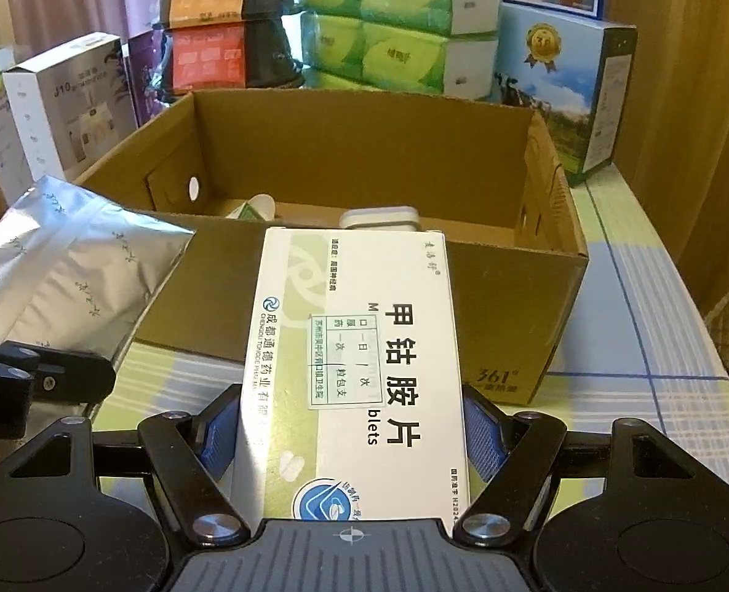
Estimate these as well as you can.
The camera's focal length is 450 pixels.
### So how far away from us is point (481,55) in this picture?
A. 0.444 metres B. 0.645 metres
A

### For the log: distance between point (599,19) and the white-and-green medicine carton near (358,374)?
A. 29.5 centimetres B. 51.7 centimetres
B

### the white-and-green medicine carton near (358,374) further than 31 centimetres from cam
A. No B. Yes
A

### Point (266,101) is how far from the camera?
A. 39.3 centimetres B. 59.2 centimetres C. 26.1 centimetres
A

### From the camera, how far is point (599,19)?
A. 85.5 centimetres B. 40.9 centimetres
B

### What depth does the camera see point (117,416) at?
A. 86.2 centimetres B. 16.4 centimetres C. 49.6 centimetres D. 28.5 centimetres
D

